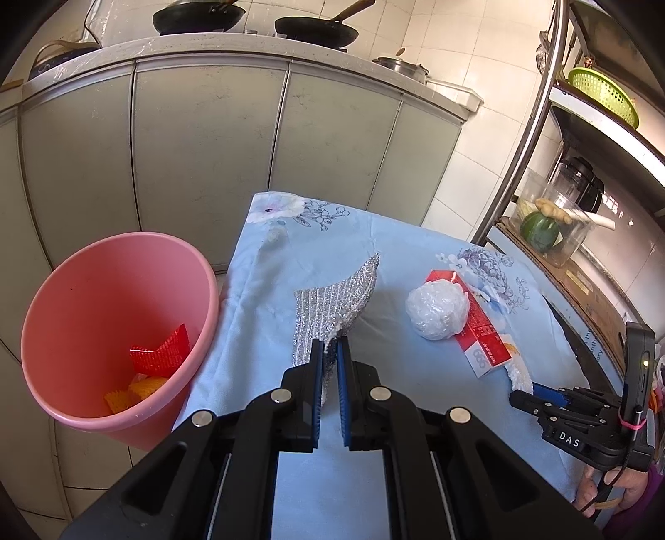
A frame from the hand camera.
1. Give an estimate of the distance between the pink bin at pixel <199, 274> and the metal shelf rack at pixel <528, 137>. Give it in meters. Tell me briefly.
Close to 0.655 meters.
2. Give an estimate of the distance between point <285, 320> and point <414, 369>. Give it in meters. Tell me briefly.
Close to 0.121 meters.
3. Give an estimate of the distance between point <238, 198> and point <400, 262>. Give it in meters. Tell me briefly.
Close to 0.557 meters.
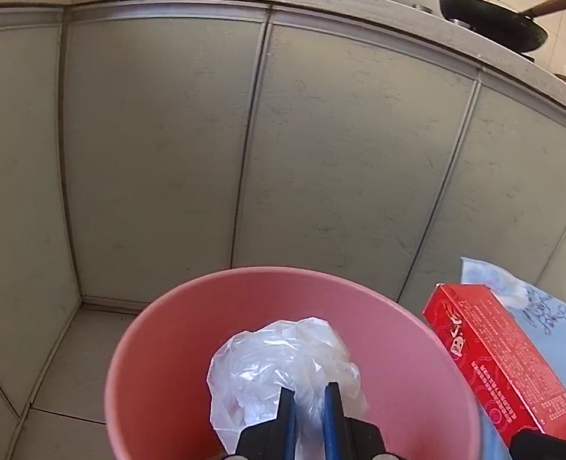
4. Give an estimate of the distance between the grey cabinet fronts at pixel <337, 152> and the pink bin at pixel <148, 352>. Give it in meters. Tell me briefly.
Close to 0.537 meters.
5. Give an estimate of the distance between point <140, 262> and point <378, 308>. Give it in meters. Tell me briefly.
Close to 0.630 meters.
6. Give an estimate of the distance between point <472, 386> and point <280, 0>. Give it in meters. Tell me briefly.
Close to 0.600 meters.
